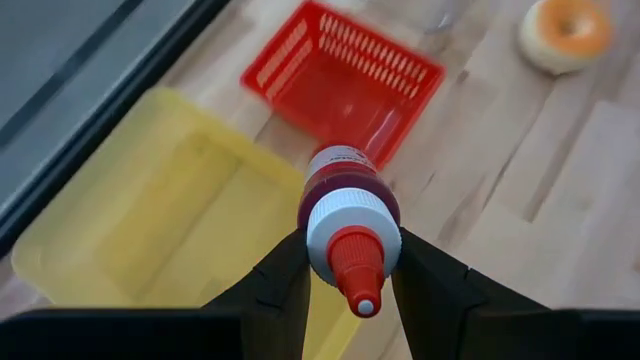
**Question:** What's the distance from my viewpoint to point (587, 138)?
a. 12.5 inches
b. 25.3 inches
c. 50.9 inches
**Answer:** a

**Question:** In three-dimensional space, how far apart are point (436, 281) and point (45, 266)?
a. 15.4 inches
b. 21.7 inches
**Answer:** a

**Question:** Is point (323, 249) less than 6.8 inches out from the lens?
a. Yes
b. No
**Answer:** a

**Question:** Along the viewing direction, how far away is point (337, 330)?
a. 20.0 inches
b. 6.3 inches
c. 11.2 inches
d. 35.8 inches
**Answer:** c

**Question:** the depth at point (168, 306)?
a. 2.5 inches
b. 4.2 inches
c. 7.1 inches
d. 11.9 inches
**Answer:** d

